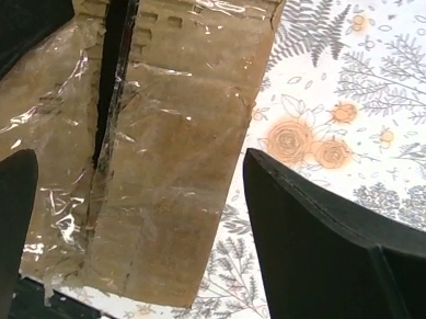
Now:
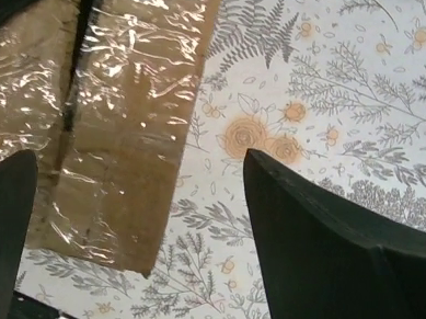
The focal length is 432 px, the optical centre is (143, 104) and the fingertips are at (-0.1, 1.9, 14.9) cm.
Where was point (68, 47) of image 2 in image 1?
[93, 79]
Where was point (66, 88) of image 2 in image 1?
[95, 132]
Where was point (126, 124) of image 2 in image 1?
[163, 180]
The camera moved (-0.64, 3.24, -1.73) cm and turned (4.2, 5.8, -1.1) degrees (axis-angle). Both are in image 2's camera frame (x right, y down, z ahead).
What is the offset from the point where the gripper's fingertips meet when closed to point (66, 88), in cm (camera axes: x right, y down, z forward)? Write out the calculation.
Match in image 1: (95, 132)
Lens distortion: small
Corrected for the turn = (95, 132) rotated by (-4.2, -5.8, 1.1) degrees = (49, 163)
Disparity in y = 163 - 88 = 75 px
Pixels from centre = 163 - 104 = 59 px
Depth = (focal length * move down - pixels from centre * move ahead) / disparity = (432 * 3.24 - 59 * (-1.73)) / 75 = (1399.68 - (-102.07)) / 75 = 1501.75 / 75 = 20.0 cm
Right of the camera = (x - centre x) * depth / focal length = (66 - 143) * 20.0 / 432 = -3.6 cm
Down from the camera = (y - centre y) * depth / focal length = (88 - 104) * 20.0 / 432 = -0.7 cm
Offset = (right, down, depth) - fingertips = (-3.6, -0.7, 20.0) - (-0.1, 1.9, 14.9) = (-3.5, -2.6, 5.1) cm
Is that point where the fingertips would close? no
